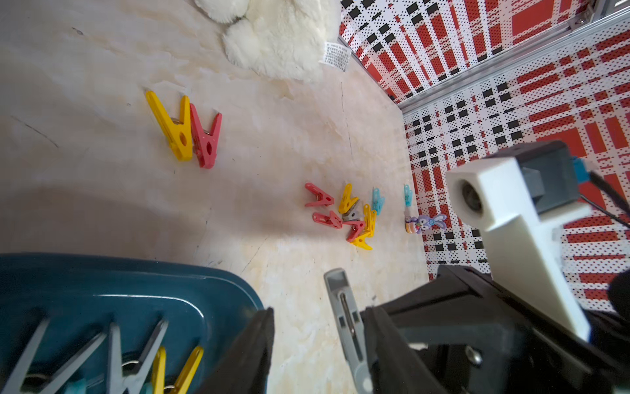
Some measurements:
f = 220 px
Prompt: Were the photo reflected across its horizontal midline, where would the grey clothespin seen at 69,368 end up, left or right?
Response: left

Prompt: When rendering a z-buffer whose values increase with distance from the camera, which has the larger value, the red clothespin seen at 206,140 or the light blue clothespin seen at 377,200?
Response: the light blue clothespin

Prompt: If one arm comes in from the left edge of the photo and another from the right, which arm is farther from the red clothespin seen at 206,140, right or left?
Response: right

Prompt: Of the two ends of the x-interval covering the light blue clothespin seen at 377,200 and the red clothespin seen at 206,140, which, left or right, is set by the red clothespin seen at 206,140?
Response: left

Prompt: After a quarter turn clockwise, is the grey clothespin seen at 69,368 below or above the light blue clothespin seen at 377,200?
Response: above

